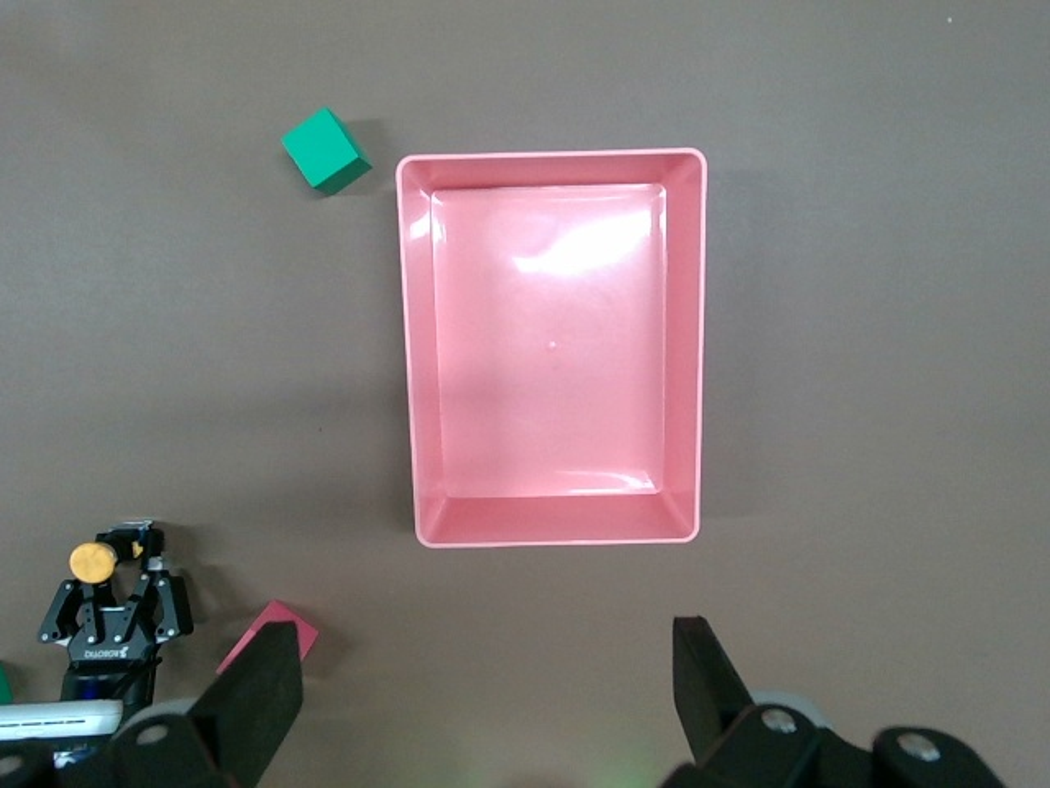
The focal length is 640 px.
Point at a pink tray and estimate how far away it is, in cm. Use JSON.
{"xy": [552, 168], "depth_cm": 52.7}
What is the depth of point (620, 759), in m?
0.69
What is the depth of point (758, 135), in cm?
57.4
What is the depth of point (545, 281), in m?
0.60
